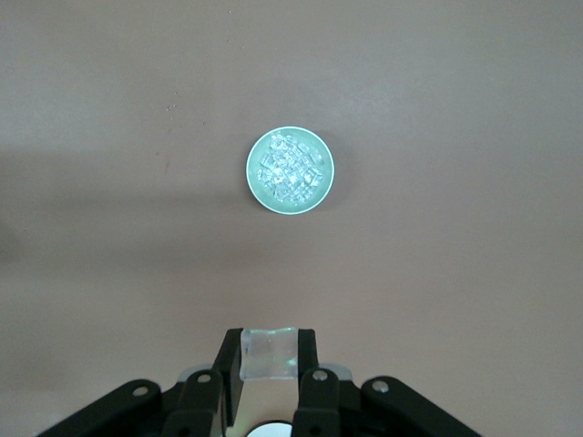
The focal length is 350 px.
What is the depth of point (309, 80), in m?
0.557
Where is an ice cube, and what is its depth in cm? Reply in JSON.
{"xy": [269, 354], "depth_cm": 14.7}
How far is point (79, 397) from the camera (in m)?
0.687
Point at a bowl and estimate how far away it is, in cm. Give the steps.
Position in the image: (255, 193)
Endpoints: (246, 170), (334, 170)
Size in pixels = 334 - 246 = 88 px
Actual size: about 13.6 cm
Distance = focal length * actual size / size in pixels = 350 * 13.6 / 88 = 54.1 cm
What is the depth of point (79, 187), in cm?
59.6
